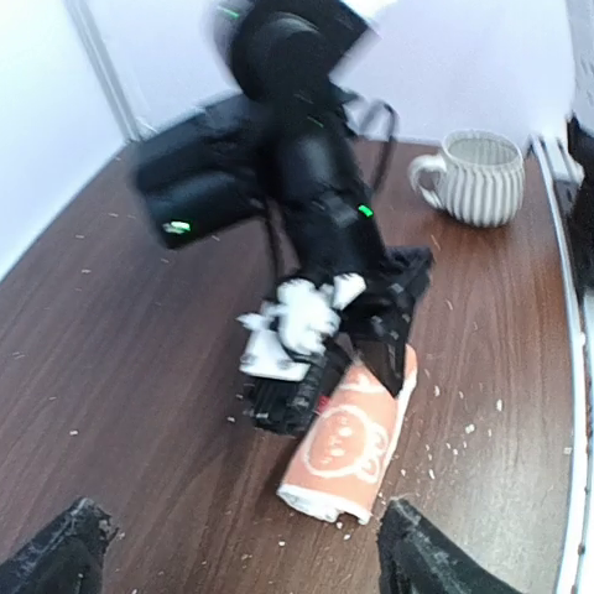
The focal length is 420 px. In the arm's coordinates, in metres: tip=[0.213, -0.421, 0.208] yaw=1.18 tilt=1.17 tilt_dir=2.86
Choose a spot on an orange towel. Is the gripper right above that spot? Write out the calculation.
Orange towel: at (333, 477)
Spot straight below the gripper: (315, 580)
Offset right in the image ~ 0.019 m
Offset up in the image ~ 0.056 m
Image right, in the arm's axes = (cos(yaw), sin(yaw)) = (cos(1.18), sin(1.18)) = (0.381, 0.925)
Image up, in the arm's axes = (-sin(yaw), cos(yaw)) = (-0.925, 0.381)
Move = offset right * image right + offset up * image up = 0.019 * (0.381, 0.925) + 0.056 * (-0.925, 0.381) = (-0.045, 0.039) m
Goal = tip + move = (0.213, -0.421) + (-0.045, 0.039) = (0.168, -0.382) m
Distance to move = sqrt((-0.045)**2 + 0.039**2) = 0.060 m
Lined up (within 0.02 m)? 0.060 >= 0.02, so no
